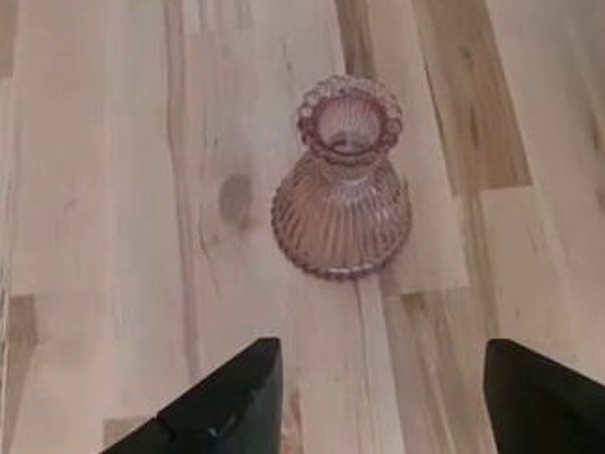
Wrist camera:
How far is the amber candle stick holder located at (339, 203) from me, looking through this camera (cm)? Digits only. 26.5
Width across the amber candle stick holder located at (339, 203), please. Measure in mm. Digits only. 54
